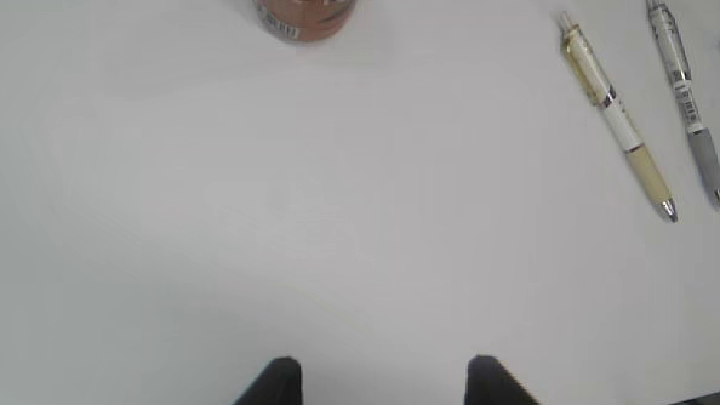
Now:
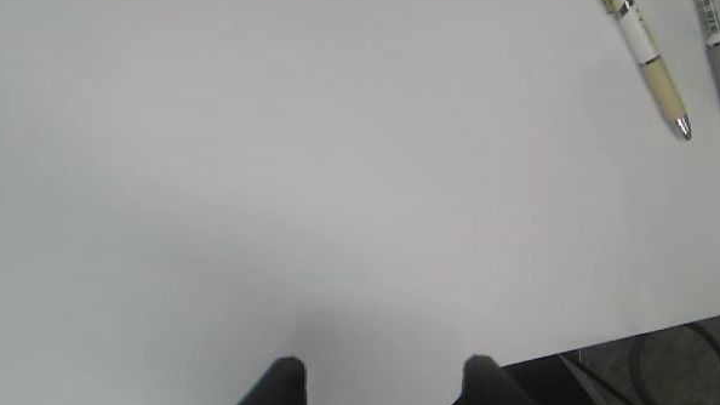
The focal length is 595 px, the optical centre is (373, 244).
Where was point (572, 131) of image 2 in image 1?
[564, 213]
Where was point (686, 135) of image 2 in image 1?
[672, 216]
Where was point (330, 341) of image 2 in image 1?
out of view
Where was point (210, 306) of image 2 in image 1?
[215, 385]
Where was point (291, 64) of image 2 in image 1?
[298, 154]
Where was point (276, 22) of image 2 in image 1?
[285, 116]
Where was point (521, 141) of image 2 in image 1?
[516, 223]
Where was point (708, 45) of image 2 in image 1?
[689, 133]
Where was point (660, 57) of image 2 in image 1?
[643, 145]
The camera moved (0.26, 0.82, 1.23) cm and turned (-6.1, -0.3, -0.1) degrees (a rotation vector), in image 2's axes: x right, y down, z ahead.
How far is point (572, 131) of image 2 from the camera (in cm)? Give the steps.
In image 1: (564, 213)
Lens distortion: small
Without the rotation = (564, 213) rotated by (6.1, 0.3, 0.1) degrees = (570, 149)
Shift in y = 149 − 131 = 18 px
Pixels from centre = 149 − 244 = -95 px
Depth = (focal length × move down − pixels from centre × move ahead) / shift = (595 × 0.82 − (-95) × 1.23) / 18 = (487.9 − (-116.85)) / 18 = 604.75 / 18 = 33.6 cm
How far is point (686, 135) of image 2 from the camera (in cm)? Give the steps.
In image 1: (672, 216)
Lens distortion: small
Without the rotation = (672, 216) rotated by (6.1, 0.3, 0.1) degrees = (679, 152)
Shift in y = 152 − 135 = 17 px
Pixels from centre = 152 − 244 = -92 px
Depth = (focal length × move down − pixels from centre × move ahead) / shift = (595 × 0.82 − (-92) × 1.23) / 17 = (487.9 − (-113.16)) / 17 = 601.06 / 17 = 35.4 cm
